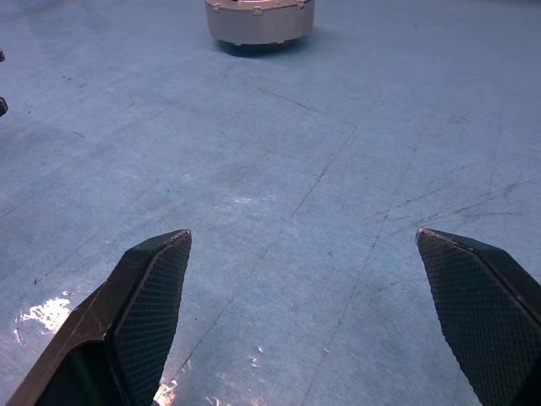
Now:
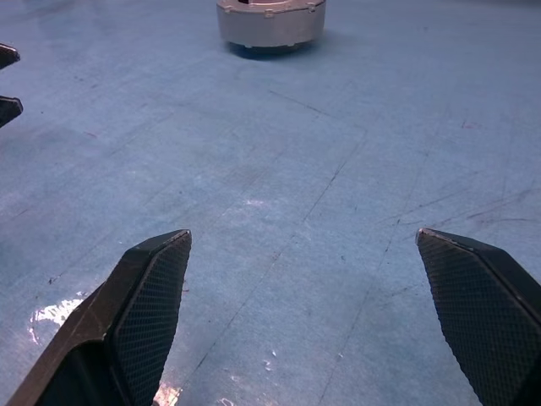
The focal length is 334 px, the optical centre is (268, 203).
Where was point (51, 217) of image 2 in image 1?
[38, 217]
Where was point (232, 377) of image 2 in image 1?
[217, 374]
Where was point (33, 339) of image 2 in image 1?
[17, 340]
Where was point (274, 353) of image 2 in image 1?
[260, 350]
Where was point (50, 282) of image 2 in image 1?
[35, 282]
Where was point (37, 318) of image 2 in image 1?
[22, 319]
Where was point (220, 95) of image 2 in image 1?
[209, 93]
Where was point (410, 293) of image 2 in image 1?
[396, 287]
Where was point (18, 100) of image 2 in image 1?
[2, 99]
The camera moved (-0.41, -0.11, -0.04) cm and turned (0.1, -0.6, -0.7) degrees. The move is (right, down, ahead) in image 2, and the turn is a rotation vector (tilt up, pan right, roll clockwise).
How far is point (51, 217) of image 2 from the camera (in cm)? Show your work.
Match in image 1: (38, 217)
Lens distortion: small
With the camera's turn undone = (38, 217) rotated by (-0.1, 0.6, 0.7) degrees = (43, 215)
Parallax in x = 43 − 51 = -8 px, too small to triangulate
Depth ≈ 16.1 cm
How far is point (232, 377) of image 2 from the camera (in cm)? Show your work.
Match in image 1: (217, 374)
Lens distortion: small
With the camera's turn undone = (217, 374) rotated by (-0.1, 0.6, 0.7) degrees = (218, 374)
Parallax in x = 218 − 232 = -14 px
Pixels from centre = 218 − 268 = -50 px
Depth = (focal length × move right − pixels from centre × move ahead) ÷ parallax = (334 × (-0.41) − (-50) × (-0.04)) ÷ (-14) = (-136.94 − 2) ÷ (-14) = -138.94 ÷ (-14) = 9.9 cm
